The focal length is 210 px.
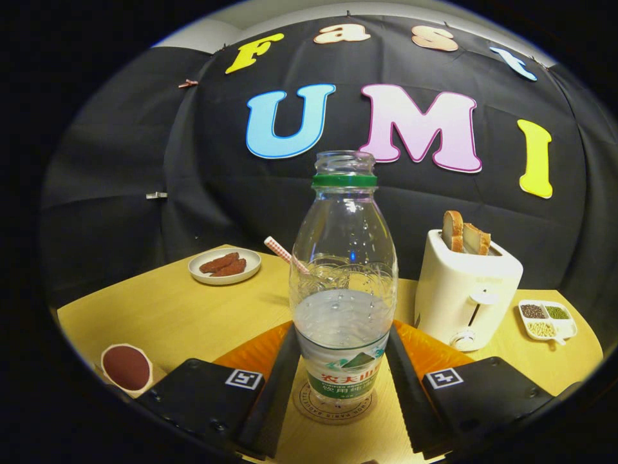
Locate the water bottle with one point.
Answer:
(343,283)

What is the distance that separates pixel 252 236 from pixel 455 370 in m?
0.776

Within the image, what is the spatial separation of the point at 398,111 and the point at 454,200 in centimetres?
32.0

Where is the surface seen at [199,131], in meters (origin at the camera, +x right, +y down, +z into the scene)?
(-0.537, -0.533, 0.788)

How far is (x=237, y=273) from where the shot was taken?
495 millimetres

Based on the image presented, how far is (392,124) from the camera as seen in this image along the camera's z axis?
468mm

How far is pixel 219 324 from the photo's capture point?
0.312 m

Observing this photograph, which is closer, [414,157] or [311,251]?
[311,251]

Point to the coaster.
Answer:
(333, 411)

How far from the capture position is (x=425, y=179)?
0.467 meters

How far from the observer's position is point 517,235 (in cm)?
37.2

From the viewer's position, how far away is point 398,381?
0.233 ft

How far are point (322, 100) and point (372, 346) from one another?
69.4 centimetres

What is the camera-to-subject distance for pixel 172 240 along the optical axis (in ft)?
2.967

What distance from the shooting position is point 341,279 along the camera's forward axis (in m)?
0.090

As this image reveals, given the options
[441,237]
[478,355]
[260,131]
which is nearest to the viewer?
[478,355]

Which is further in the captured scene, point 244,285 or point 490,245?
point 244,285

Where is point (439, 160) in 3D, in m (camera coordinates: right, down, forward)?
(0.325, -0.220, 0.440)

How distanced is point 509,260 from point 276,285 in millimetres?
448
